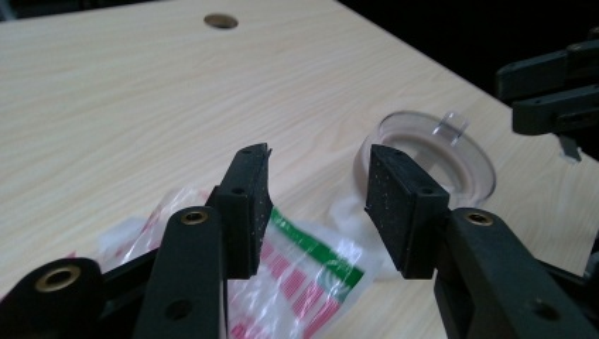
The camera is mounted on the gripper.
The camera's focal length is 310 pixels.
Check whether the distance from the camera to the mug at (431, 151) is below 300 millimetres.

yes

Compute the depth of the packet at (311, 281) in camera coordinates. Reply in plain English.

It's 173 millimetres away.

Need to know how much deeper the surface at (382, 100) is than the surface at (424, 321). Reply in plain English.

Depth difference is 173 millimetres.

Distance of the surface at (263, 280) from the lens? Reply in plain English.

About 175 millimetres from the camera.

